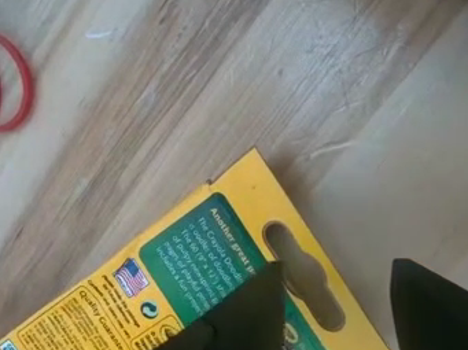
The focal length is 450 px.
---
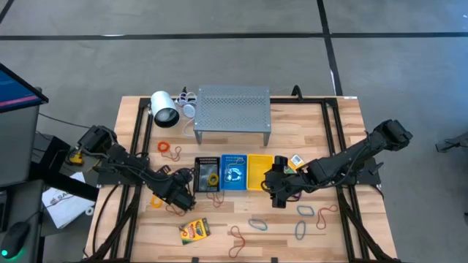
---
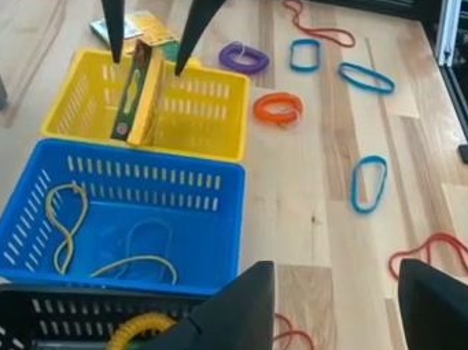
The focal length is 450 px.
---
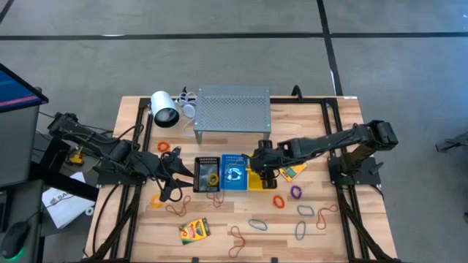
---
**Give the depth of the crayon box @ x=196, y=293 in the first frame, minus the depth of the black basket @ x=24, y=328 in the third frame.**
-5.9 inches.

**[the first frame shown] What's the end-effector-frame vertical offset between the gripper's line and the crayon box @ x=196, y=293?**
Down by 0.5 inches.

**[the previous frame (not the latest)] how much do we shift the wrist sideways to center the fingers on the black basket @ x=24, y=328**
Left by 7.3 inches.

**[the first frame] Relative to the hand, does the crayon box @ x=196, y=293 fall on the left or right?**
Left.

